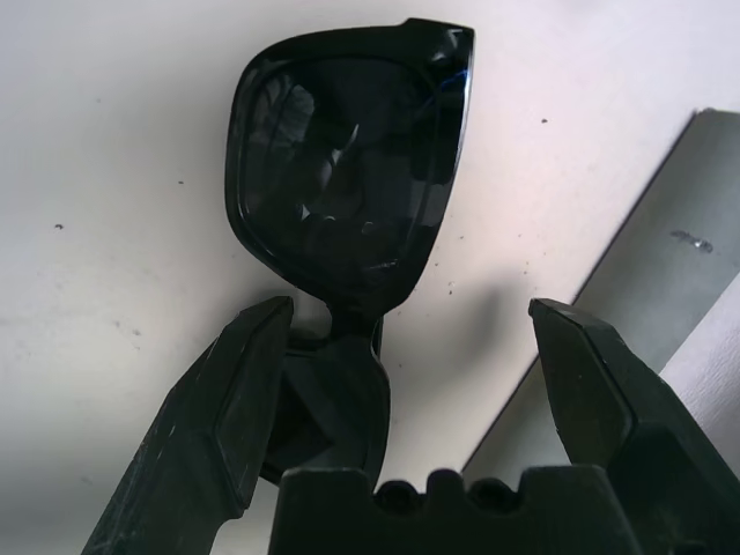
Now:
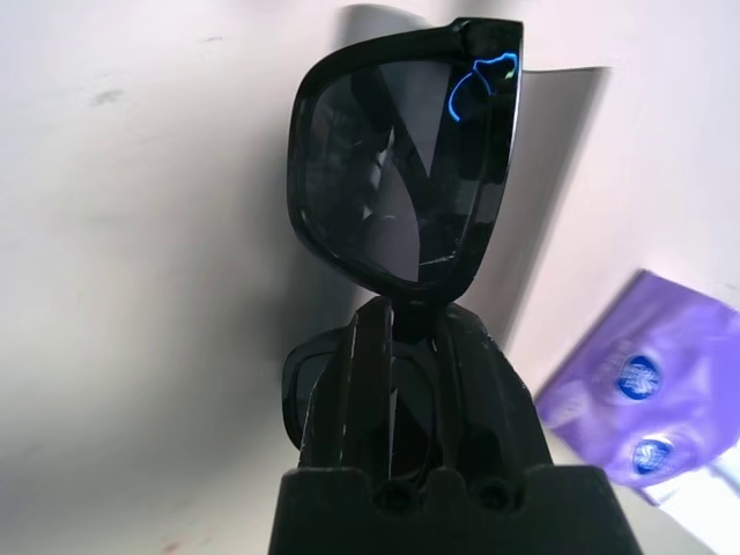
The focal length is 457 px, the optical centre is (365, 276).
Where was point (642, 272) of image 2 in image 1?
out of view
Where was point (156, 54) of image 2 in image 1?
[480, 125]
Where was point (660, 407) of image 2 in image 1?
out of view
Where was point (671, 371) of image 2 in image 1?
out of view
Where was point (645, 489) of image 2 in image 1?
out of view
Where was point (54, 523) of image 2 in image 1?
out of view
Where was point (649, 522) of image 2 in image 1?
out of view
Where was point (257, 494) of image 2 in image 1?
out of view
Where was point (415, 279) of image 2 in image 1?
moved
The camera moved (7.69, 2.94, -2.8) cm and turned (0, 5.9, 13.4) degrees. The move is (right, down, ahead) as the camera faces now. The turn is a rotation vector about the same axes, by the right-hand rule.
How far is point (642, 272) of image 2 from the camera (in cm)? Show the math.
Same point in image 1: out of view, so can't triangulate
Estimated depth ≈ 29.1 cm
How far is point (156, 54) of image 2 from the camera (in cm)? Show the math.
Same point in image 1: (480, 125)
Lens distortion: small
Without the rotation = (480, 125) rotated by (0, -5.9, -13.4) degrees = (394, 111)
Disparity in x = 394 - 156 = 238 px
Pixels from centre = 394 - 365 = 29 px
Depth = (focal length · move right - pixels from centre · move ahead) / disparity = (457 · 7.69 - 29 · (-2.8)) / 238 = (3514.33 - (-81.2)) / 238 = 3595.53 / 238 = 15.1 cm
